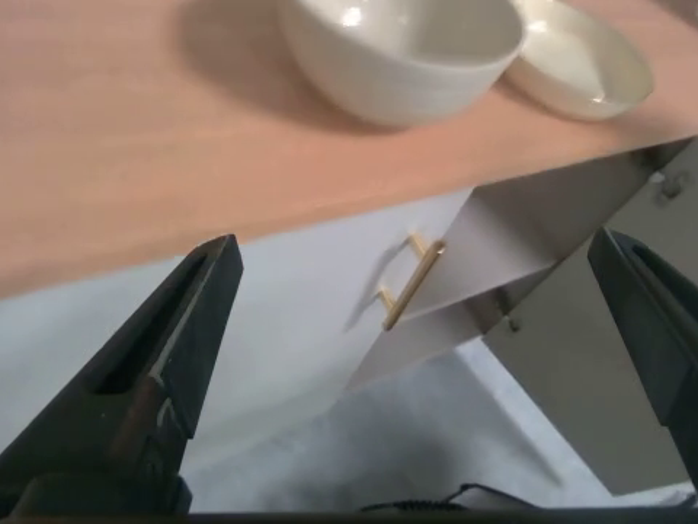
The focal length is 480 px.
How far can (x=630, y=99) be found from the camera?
346mm

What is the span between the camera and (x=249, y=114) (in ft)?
0.762

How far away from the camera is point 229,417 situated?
1.788 ft

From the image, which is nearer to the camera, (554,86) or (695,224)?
(554,86)

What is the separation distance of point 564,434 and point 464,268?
1.497 ft

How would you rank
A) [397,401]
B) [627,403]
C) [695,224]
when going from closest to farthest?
[695,224]
[627,403]
[397,401]

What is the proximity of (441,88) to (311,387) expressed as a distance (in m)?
0.485

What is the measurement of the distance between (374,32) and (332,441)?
0.804m

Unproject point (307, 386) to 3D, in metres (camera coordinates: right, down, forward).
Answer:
(-0.051, 0.158, 0.606)

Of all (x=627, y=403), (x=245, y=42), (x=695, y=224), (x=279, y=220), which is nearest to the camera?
(x=279, y=220)

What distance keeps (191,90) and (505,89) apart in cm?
20.2

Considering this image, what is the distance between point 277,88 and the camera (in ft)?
0.820

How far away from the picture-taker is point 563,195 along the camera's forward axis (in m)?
0.747

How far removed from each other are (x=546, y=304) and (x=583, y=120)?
0.579 meters

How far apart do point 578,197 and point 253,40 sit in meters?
0.616

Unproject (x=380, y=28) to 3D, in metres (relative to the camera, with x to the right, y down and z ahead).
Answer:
(0.021, -0.153, 0.311)

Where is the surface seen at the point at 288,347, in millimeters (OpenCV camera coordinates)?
(-53, 76, 430)

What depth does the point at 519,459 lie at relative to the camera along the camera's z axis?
39.65 inches

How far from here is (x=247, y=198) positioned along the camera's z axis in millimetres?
201

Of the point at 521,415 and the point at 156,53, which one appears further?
the point at 521,415

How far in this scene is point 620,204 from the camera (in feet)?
2.169

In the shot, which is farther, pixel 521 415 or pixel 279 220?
pixel 521 415

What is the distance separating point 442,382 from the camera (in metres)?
1.059
